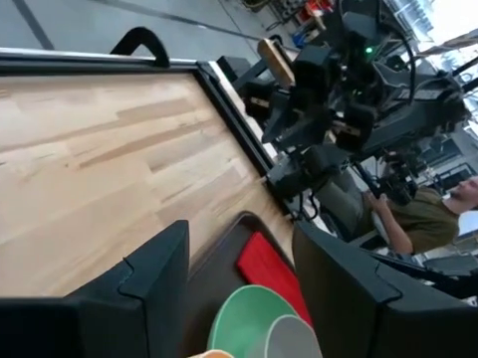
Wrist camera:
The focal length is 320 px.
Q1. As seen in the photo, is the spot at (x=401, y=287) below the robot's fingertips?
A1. Yes.

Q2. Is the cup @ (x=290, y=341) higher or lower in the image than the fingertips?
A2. In the image, the cup @ (x=290, y=341) appears lower than the fingertips.

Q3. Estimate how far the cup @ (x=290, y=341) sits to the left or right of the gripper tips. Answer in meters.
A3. Something like 0.094 meters right.

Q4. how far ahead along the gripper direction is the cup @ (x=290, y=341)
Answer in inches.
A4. 10.0 inches in the pointing direction.

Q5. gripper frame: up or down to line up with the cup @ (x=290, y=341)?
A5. It's down in the gripper's frame.

